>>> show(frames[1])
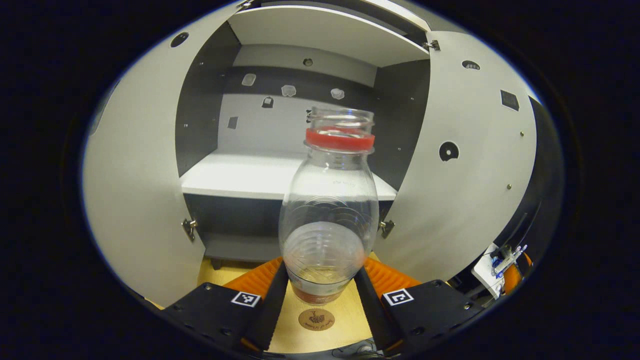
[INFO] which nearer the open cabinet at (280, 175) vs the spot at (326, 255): the spot at (326, 255)
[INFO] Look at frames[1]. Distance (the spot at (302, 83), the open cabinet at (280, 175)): 341 mm
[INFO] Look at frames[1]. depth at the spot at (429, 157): 256 mm
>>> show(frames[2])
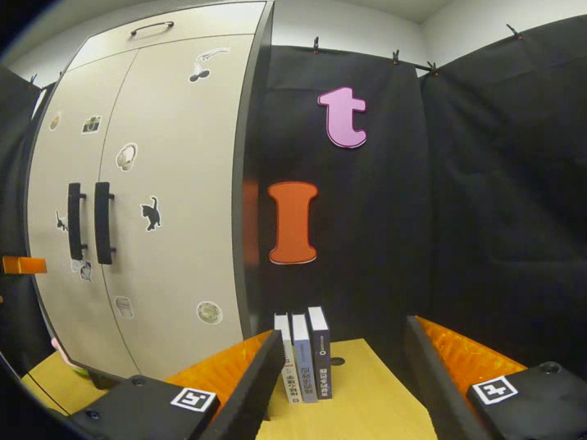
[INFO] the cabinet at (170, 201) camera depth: 387 mm
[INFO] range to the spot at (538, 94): 435 mm
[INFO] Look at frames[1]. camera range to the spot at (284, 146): 507 mm
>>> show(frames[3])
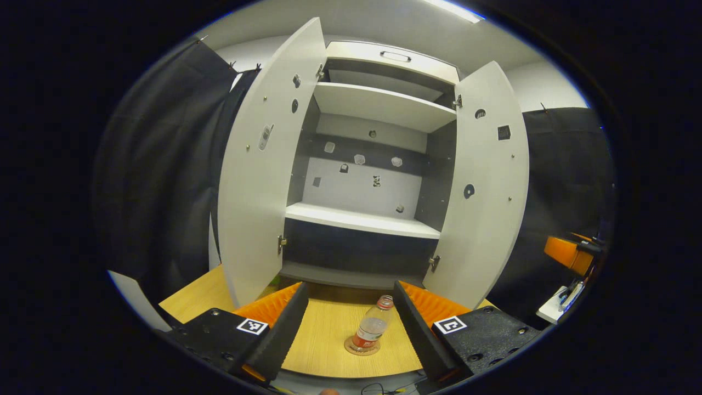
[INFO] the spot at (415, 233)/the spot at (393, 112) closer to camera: the spot at (415, 233)
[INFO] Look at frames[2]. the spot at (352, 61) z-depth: 950 mm
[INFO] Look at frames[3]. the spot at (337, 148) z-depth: 692 mm
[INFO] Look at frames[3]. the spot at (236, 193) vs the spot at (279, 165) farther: the spot at (279, 165)
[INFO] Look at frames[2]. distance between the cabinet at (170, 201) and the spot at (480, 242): 908 mm
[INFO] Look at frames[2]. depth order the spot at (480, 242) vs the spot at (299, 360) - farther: the spot at (480, 242)
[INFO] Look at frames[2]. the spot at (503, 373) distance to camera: 59 mm
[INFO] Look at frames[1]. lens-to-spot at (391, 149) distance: 395 mm
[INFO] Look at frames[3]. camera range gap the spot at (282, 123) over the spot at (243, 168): 84 mm
